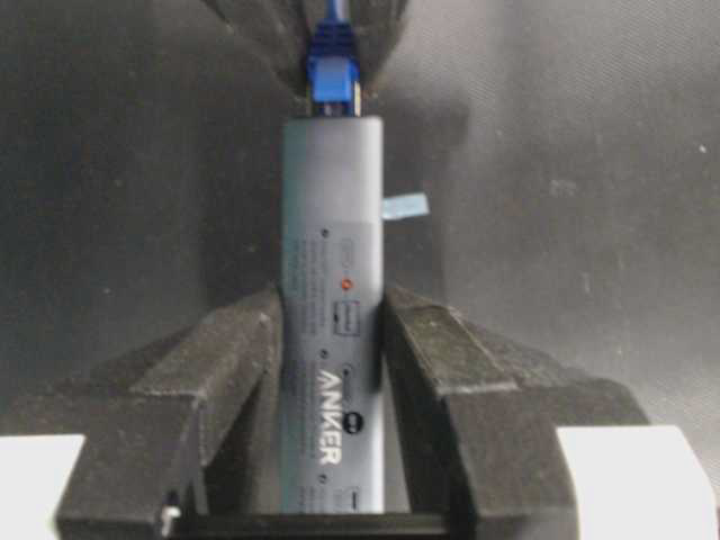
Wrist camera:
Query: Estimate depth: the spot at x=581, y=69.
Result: Its depth is about 24.3 centimeters.
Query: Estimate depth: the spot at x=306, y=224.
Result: Its depth is about 15.6 centimeters.
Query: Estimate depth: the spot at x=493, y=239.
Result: Its depth is about 23.7 centimeters.
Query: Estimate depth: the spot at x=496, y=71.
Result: Its depth is about 24.4 centimeters.
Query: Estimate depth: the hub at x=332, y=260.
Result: Its depth is about 15.6 centimeters.
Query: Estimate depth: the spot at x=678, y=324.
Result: Its depth is about 23.0 centimeters.
